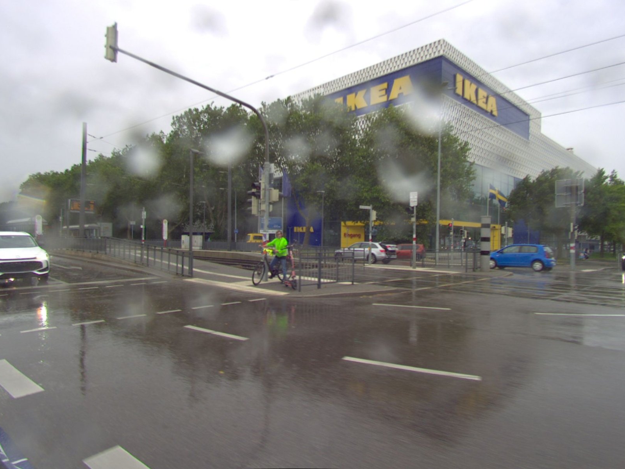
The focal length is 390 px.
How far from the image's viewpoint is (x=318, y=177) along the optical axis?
48.7 metres

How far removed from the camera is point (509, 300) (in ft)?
29.7

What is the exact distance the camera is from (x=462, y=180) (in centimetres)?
4548

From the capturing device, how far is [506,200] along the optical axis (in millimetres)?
53617

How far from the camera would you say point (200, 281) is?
43.7 feet

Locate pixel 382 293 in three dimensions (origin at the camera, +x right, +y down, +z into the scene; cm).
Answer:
(175, 144, 988)

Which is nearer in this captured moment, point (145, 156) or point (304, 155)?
point (304, 155)

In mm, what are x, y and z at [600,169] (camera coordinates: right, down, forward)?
(48880, -10771, 68346)

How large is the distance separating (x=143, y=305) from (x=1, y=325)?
6.32m

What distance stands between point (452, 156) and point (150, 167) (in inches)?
1746

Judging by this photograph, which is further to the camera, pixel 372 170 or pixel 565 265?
pixel 372 170

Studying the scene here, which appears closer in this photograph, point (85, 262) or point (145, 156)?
point (85, 262)

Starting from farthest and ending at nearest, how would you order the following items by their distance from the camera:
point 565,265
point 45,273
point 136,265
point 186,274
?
point 565,265, point 136,265, point 186,274, point 45,273

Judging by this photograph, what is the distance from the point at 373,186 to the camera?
4633 centimetres

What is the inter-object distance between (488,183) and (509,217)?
17.2 feet

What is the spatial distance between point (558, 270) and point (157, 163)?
4899 centimetres

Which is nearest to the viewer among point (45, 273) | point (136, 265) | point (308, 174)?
point (45, 273)

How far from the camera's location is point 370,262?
916 inches

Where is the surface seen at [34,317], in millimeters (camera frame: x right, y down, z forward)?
(-8590, 2490, 11705)

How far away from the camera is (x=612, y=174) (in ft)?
221

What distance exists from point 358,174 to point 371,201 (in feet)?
24.2

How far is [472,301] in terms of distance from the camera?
914 centimetres

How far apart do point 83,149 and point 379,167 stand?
28.8 metres
